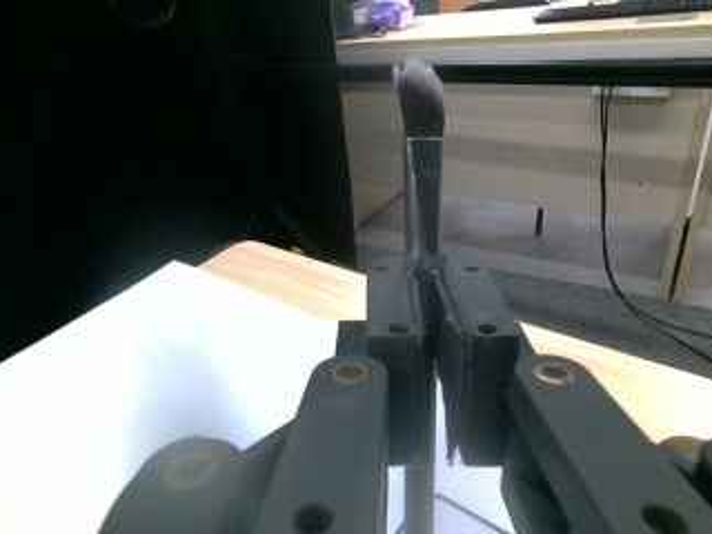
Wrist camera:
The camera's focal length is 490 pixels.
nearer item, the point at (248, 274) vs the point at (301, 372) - The point at (301, 372).
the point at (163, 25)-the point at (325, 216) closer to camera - The point at (163, 25).
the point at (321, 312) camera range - 19.4 in.
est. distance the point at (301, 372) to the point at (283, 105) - 40.3 in.
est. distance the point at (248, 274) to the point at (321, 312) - 5.2 in.
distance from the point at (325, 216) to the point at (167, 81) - 21.4 in.
